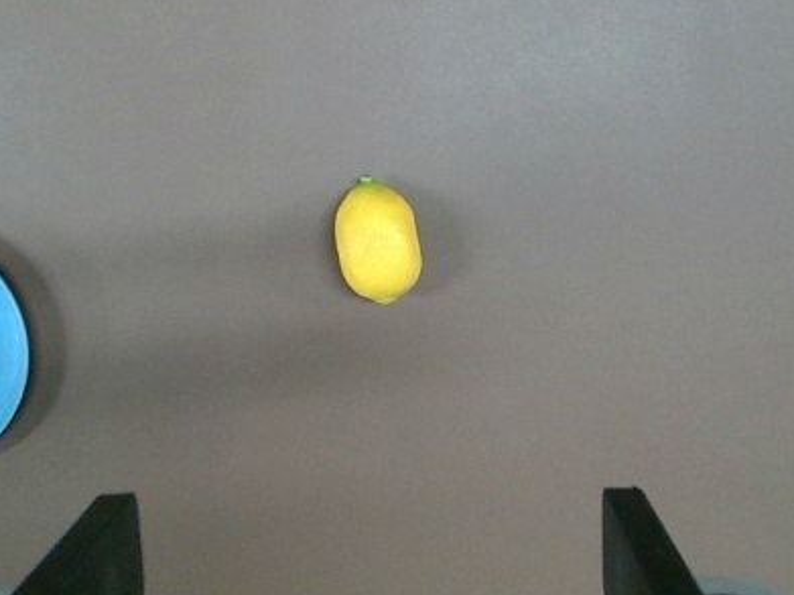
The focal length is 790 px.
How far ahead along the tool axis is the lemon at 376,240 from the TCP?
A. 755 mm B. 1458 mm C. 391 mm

C

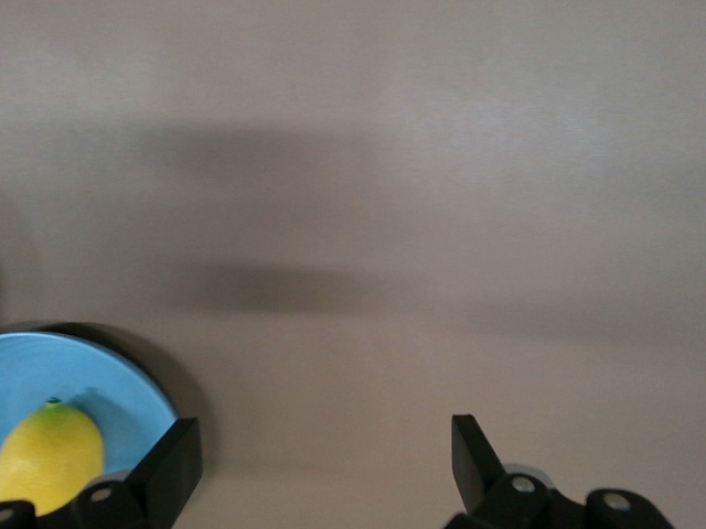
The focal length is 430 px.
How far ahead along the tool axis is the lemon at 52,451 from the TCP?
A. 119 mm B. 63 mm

A

